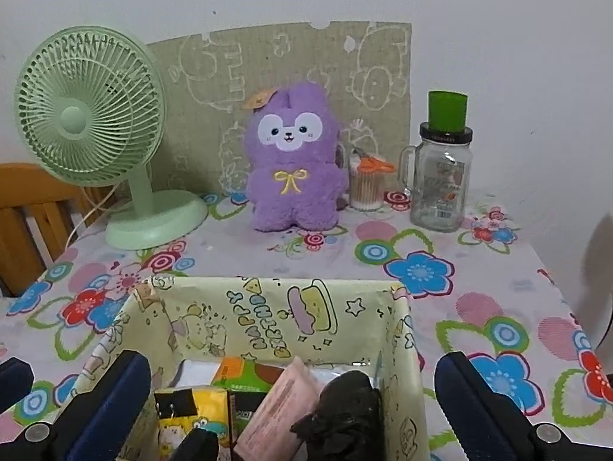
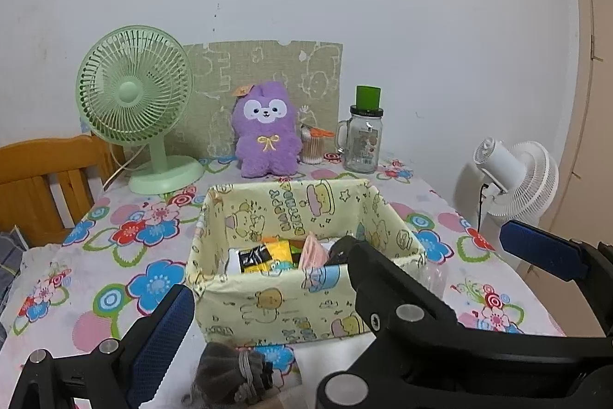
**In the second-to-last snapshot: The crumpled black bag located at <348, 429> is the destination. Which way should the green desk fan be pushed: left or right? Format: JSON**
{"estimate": "right"}

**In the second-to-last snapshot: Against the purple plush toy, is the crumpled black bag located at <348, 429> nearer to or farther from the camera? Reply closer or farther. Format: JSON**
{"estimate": "closer"}

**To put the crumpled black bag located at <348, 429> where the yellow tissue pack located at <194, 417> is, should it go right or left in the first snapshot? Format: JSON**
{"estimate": "left"}

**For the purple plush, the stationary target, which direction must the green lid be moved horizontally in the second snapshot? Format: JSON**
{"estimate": "left"}

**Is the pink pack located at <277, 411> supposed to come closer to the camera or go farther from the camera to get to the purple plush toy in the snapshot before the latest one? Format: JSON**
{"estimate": "farther"}

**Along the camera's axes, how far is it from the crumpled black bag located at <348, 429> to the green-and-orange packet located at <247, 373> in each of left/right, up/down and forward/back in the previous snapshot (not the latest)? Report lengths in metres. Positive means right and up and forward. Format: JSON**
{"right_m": -0.07, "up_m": 0.02, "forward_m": 0.06}

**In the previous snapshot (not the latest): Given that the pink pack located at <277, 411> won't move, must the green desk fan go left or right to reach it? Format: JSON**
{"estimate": "right"}

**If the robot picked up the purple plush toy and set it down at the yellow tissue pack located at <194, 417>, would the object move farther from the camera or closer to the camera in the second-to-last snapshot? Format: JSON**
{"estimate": "closer"}

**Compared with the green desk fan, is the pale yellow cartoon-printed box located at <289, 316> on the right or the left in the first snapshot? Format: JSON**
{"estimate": "right"}

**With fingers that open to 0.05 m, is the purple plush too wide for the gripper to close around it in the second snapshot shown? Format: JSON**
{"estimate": true}

